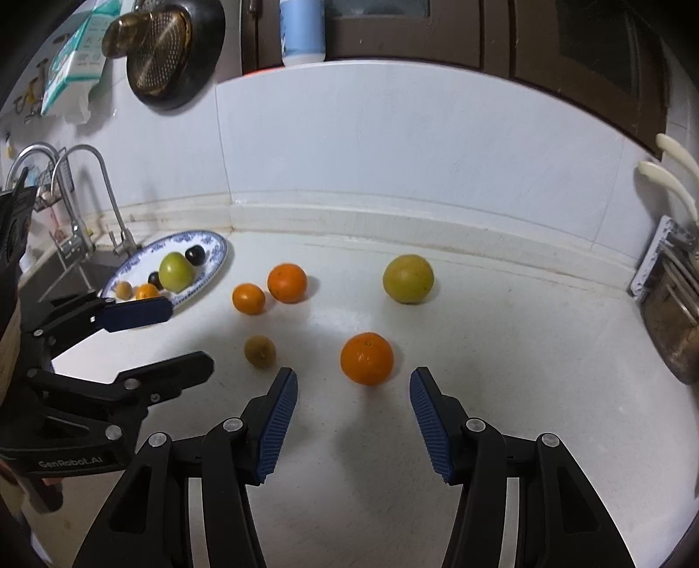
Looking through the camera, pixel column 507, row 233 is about 31.5 centimetres away.
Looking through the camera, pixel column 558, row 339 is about 23.2 centimetres away.
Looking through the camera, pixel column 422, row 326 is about 25.2 centimetres away.
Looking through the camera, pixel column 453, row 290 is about 29.3 centimetres away.
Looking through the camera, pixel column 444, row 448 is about 7.1 centimetres away.
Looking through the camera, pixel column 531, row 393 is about 18.9 centimetres away.
